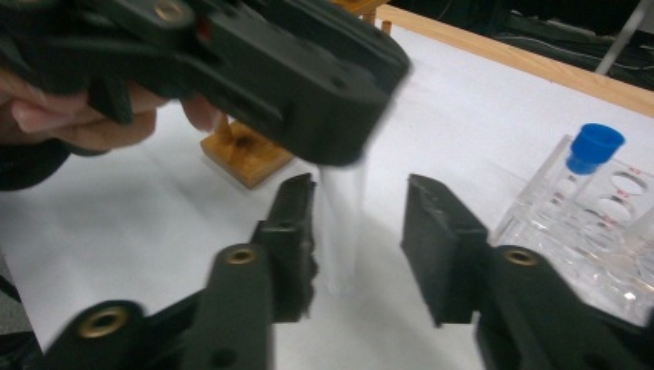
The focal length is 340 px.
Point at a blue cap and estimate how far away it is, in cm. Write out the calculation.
Location: (597, 142)
Edges: (578, 136), (605, 161)
Span in the image = √((605 − 578)² + (161 − 136)²) = 37 px
Physical span ≈ 1.5 cm
Depth = focal length × physical span ÷ span in the image = 340 × 1.5 ÷ 37 = 13.8 cm
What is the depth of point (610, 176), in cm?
18.9
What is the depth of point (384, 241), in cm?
24.4
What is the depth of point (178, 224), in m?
0.257
